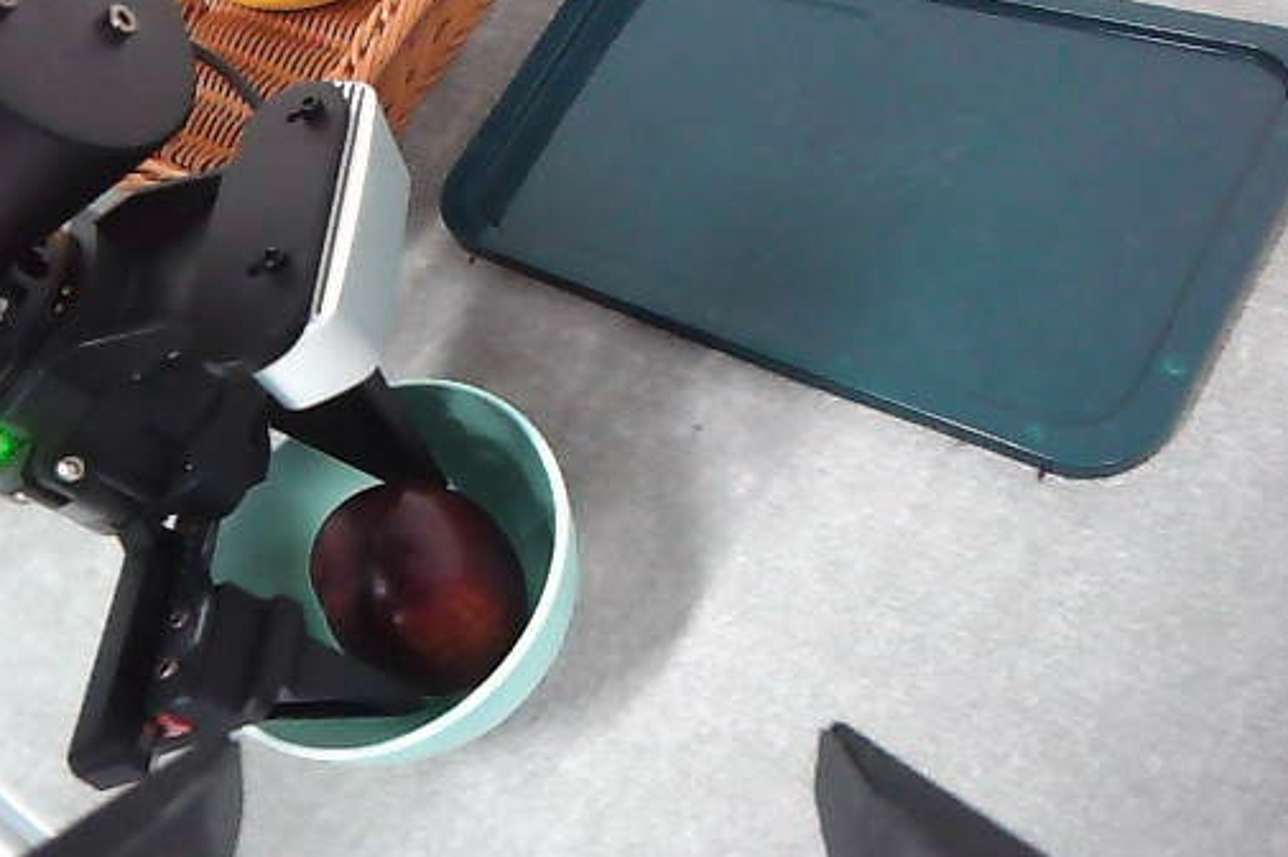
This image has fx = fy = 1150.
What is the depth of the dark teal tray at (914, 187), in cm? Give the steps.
True size ≈ 26.8 cm
Opposite edges: (555, 20), (1250, 282)
Size in pixels = √((1250 - 555)² + (282 - 20)²) = 743 px
Distance from the camera = focal length · true size / size in pixels = 1150 · 26.8 / 743 = 41.5 cm
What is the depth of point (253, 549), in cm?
34.5
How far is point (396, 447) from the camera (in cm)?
31.6
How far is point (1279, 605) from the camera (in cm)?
30.1
